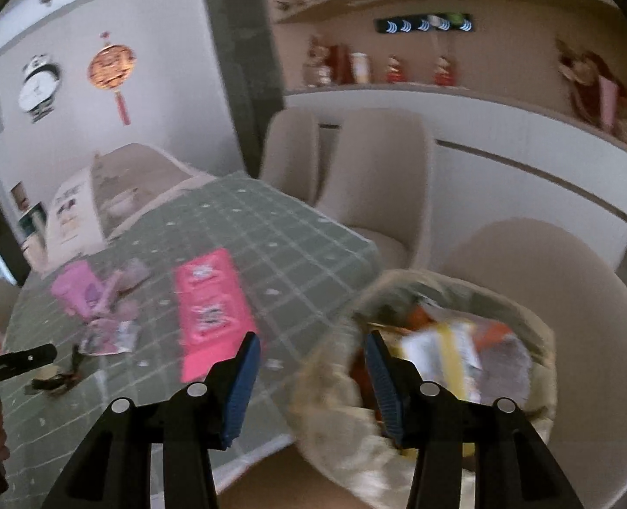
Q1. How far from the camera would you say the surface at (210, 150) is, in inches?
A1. 79.6in

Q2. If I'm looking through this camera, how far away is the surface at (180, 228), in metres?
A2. 0.550m

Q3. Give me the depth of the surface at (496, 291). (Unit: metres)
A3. 0.245m

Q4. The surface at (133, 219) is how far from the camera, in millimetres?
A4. 654mm

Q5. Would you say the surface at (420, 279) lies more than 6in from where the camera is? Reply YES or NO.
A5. YES

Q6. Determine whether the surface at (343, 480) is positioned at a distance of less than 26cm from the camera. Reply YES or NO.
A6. YES

